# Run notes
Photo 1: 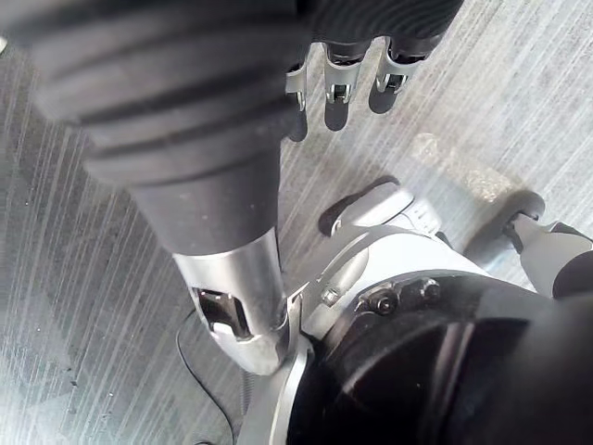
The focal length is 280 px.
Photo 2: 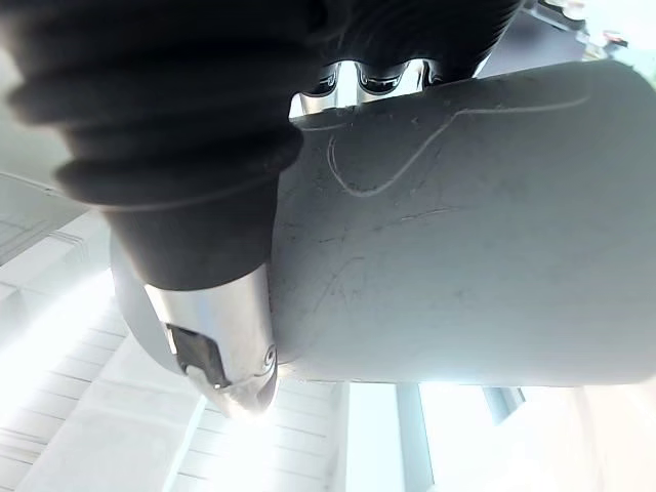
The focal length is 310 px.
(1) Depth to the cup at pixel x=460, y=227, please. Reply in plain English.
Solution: Estimated at 0.075 metres.
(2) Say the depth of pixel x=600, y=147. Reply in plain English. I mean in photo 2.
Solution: It's about 0.071 metres away.
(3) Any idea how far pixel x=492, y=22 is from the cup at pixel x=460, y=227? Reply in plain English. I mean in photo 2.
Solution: Looks like 0.051 metres.
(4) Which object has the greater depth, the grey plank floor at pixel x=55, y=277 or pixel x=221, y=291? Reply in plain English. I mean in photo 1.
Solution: The grey plank floor at pixel x=55, y=277, it's more distant.
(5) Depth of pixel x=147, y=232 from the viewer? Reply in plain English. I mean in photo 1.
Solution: Approximately 0.668 metres.
